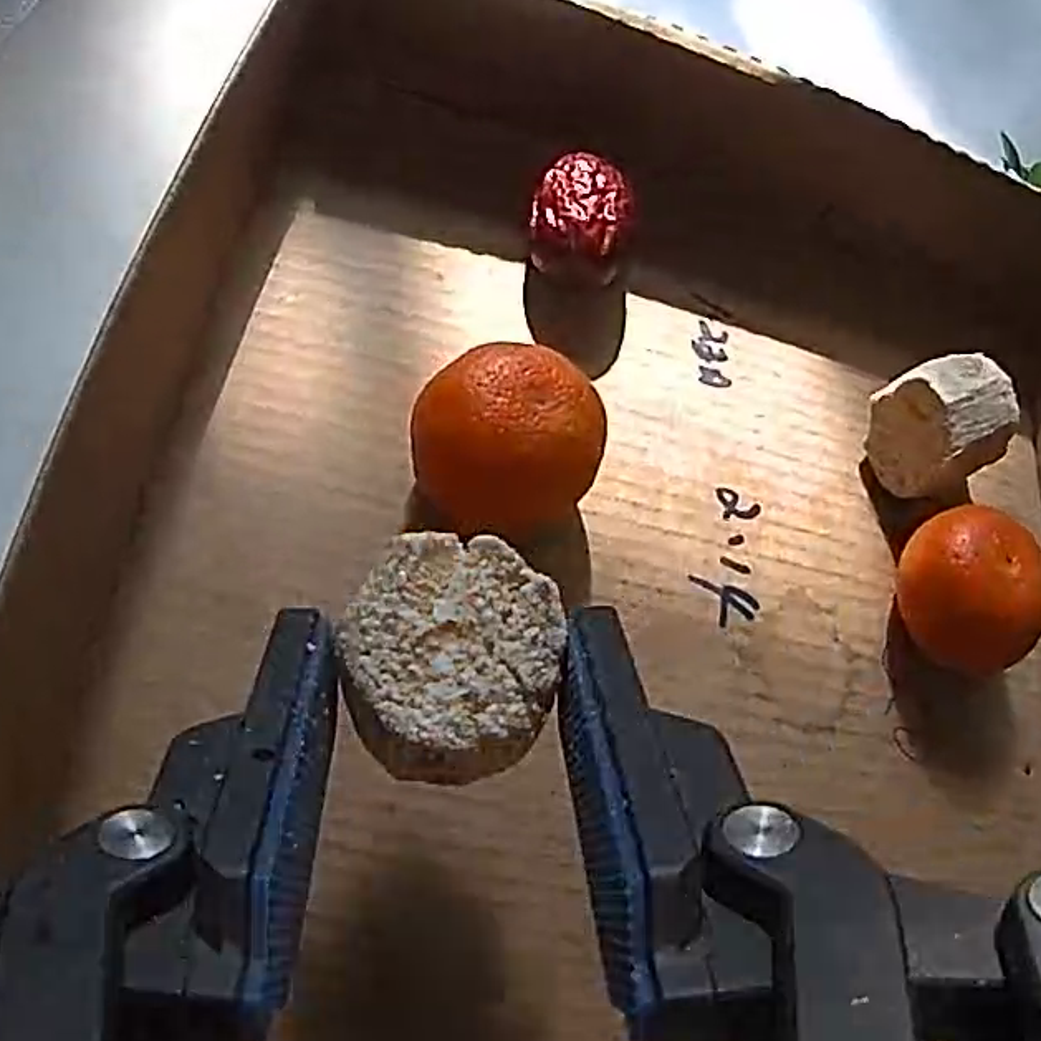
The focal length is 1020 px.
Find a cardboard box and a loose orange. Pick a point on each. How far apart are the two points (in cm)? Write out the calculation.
Cardboard box: pixel (189, 316), depth: about 17.1 cm
Loose orange: pixel (507, 436), depth: about 15.6 cm
Difference in the image plane: about 5.7 cm
Depth difference = 17.1 - 15.6 = 1.5 cm
Straight-line distance = sqrt(difference in the image plane^2 + depth difference^2) = sqrt(5.7^2 + 1.5^2) = 5.9 cm
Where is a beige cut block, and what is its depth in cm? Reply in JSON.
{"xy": [942, 424], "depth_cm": 18.1}
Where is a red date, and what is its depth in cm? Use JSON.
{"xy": [581, 212], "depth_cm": 19.3}
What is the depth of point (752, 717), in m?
0.167
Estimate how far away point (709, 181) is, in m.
0.224
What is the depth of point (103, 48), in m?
0.189
